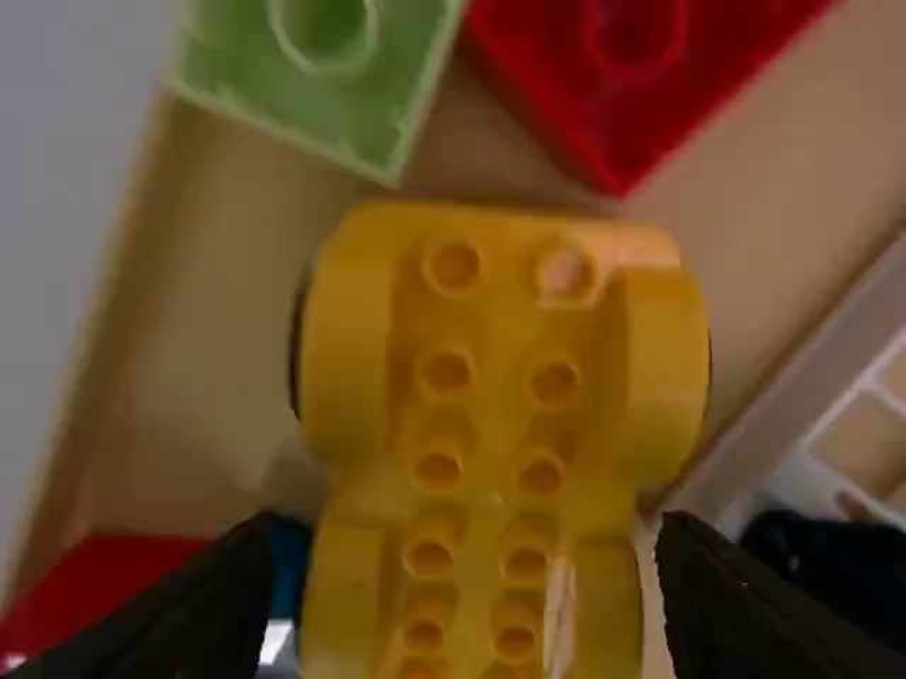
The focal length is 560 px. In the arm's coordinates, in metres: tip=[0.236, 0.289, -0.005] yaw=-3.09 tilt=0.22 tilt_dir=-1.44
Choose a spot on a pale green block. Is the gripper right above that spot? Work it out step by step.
Pale green block: at (319, 85)
Where the gripper would land: (469, 486)
Error right in the image ~ -0.018 m
Error up in the image ~ 0.072 m
Image right, in the arm's axes = (cos(yaw), sin(yaw)) = (cos(-3.09), sin(-3.09)) = (-0.999, -0.052)
Image up, in the arm's axes = (-sin(yaw), cos(yaw)) = (0.052, -0.999)
Move = error right * image right + error up * image up = -0.018 * (-0.999, -0.052) + 0.072 * (0.052, -0.999) = (0.022, -0.071) m
Target = tip + move = (0.236, 0.289) + (0.022, -0.071) = (0.258, 0.218) m
Distance to move = sqrt(0.022**2 + (-0.071)**2) = 0.074 m
Lined up (within 0.02 m)? 0.074 >= 0.02, so no
